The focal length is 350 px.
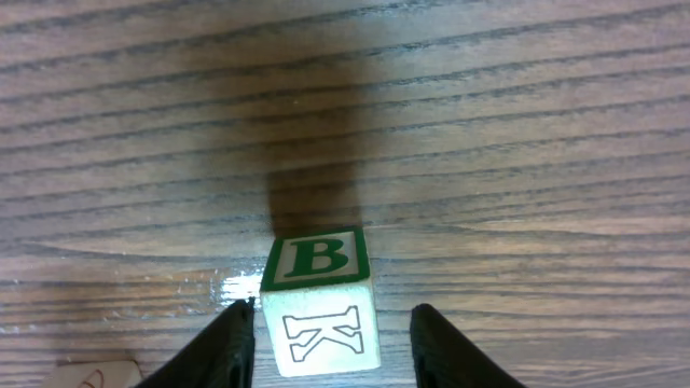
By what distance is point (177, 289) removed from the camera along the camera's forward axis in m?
0.122

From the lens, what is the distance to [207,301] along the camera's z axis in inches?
4.91

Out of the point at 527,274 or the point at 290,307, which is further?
the point at 527,274

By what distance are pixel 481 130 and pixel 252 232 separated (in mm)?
80

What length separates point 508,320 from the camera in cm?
13.7

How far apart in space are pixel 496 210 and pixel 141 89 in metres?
0.116

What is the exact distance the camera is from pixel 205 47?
3.73 inches

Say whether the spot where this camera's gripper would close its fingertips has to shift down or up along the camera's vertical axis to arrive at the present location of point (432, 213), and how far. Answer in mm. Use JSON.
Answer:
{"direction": "up", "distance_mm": 28}

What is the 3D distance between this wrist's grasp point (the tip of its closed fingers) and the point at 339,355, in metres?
0.009

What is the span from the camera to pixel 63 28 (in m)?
0.091

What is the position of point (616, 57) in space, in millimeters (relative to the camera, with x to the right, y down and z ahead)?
(81, -40, 102)

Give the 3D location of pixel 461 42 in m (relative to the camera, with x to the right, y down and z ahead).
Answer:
(0.034, -0.042, 0.098)

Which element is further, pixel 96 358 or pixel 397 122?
pixel 96 358

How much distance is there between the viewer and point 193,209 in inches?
4.39

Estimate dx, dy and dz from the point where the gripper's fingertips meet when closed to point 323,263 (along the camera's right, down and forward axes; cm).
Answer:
(-0.5, -1.4, 0.6)

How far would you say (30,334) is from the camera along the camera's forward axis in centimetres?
12.5

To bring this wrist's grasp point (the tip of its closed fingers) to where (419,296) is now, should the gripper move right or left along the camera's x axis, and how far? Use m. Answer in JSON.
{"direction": "right", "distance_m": 0.029}

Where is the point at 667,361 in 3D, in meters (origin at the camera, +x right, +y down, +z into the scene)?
(0.140, 0.073, 0.150)

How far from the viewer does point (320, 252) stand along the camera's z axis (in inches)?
4.17

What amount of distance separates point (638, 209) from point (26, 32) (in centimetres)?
19.5

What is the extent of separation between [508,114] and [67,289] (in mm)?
157

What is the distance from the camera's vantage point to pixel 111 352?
0.131 m

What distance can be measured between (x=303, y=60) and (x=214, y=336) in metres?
0.073

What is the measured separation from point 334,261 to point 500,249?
0.206 feet
